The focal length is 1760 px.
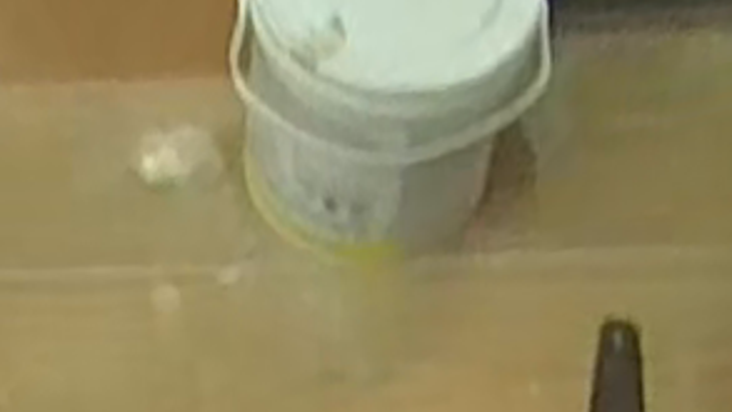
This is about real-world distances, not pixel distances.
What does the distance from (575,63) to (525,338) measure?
0.21 m

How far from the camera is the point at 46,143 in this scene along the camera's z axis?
1.24 meters

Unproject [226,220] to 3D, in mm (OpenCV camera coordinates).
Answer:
(-96, 10, 1202)

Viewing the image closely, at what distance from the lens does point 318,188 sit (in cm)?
113.6

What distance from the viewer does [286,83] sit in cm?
104.8

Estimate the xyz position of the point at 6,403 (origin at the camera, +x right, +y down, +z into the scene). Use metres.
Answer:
(-0.232, 0.127, 1.127)

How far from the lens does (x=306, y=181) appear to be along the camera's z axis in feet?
3.72

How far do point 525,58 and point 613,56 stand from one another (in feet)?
0.67

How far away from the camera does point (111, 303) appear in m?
1.17

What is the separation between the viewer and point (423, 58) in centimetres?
103.5

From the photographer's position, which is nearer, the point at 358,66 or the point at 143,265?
the point at 358,66

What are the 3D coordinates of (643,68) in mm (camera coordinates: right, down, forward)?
(197, -98, 1269)

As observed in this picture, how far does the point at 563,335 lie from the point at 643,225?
0.328ft

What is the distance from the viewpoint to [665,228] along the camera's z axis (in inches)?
47.72

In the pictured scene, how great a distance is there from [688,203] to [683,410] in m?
0.15

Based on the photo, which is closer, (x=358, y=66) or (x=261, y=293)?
(x=358, y=66)

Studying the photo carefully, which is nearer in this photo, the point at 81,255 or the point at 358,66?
the point at 358,66

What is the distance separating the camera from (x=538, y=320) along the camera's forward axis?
46.29 inches

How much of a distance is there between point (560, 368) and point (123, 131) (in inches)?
13.75

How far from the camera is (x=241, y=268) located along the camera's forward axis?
1.18m

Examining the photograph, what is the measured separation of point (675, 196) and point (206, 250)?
0.33 meters
